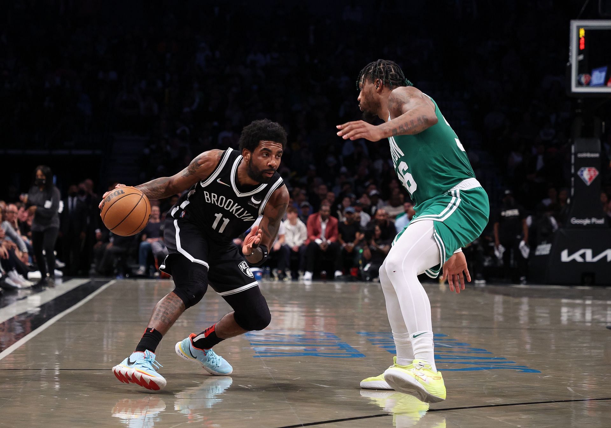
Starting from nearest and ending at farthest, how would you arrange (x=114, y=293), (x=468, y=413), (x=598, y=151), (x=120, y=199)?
(x=468, y=413), (x=120, y=199), (x=114, y=293), (x=598, y=151)

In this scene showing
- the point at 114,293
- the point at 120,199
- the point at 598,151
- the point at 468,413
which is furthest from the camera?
the point at 598,151

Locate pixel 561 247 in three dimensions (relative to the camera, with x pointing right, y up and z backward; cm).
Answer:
(467, -61, -1341)

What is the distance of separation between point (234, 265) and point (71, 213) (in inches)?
453

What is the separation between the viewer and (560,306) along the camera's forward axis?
958 centimetres

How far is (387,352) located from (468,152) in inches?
562

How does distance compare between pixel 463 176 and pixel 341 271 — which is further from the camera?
pixel 341 271

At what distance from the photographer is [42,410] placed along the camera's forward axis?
3.41 meters

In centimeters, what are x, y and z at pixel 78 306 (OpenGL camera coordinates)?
(-267, -108, -861)

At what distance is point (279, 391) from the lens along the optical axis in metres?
4.00

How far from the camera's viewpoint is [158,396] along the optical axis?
383cm

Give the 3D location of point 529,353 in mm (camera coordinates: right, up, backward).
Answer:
(1728, -1073, -5652)

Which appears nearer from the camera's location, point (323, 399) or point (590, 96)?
point (323, 399)

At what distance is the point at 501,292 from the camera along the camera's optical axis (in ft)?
39.4

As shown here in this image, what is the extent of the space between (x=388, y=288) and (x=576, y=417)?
44.4 inches

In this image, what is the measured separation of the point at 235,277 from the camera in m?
4.51

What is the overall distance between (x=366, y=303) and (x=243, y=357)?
468 cm

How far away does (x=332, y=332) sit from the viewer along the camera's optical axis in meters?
6.73

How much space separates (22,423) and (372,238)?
11408 mm

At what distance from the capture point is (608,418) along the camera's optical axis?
3418mm

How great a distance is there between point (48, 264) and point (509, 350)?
312 inches

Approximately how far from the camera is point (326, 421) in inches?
130

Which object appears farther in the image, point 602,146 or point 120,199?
point 602,146
